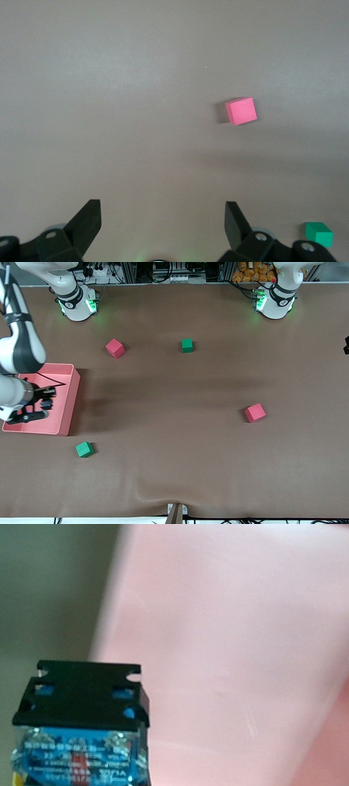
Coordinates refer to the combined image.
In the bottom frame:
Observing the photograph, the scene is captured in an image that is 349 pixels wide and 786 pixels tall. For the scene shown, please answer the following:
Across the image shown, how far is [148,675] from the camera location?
0.367 metres

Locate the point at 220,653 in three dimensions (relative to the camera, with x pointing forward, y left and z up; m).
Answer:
(0.366, -0.040, 0.002)

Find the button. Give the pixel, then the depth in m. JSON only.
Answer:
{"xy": [82, 749], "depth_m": 0.102}

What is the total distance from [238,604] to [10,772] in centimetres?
27.8

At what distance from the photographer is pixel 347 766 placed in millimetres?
373

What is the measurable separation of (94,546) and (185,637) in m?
0.111

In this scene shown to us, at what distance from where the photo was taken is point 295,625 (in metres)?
0.363

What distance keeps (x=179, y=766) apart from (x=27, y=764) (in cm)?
32.7

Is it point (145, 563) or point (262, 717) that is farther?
point (262, 717)

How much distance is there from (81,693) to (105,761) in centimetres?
2.1

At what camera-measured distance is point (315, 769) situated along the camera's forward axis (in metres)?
0.410

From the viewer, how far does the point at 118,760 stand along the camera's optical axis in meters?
0.104

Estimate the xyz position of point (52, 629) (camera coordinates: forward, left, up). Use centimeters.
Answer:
(33.6, 10.5, 2.2)

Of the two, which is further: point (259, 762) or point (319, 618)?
point (259, 762)

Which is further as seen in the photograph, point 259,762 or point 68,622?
point 259,762

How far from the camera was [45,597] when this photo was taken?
32.3 centimetres

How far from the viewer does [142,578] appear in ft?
1.072

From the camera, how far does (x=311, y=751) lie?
1.378 feet
